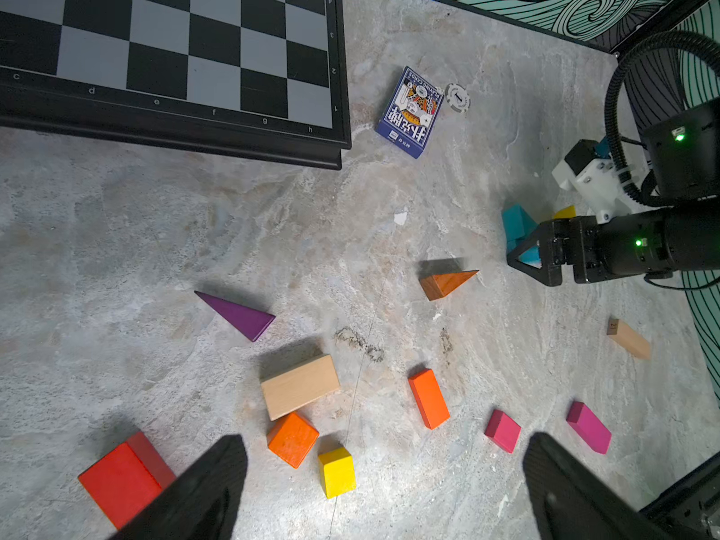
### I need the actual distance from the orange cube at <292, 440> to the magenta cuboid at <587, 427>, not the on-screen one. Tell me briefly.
approx 36.1 centimetres

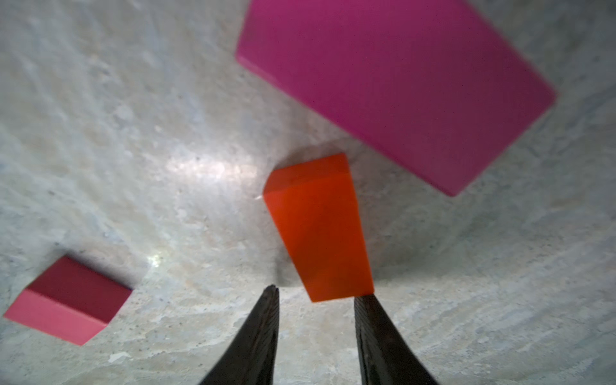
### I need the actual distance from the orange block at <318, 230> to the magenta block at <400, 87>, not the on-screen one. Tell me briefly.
approx 4.2 centimetres

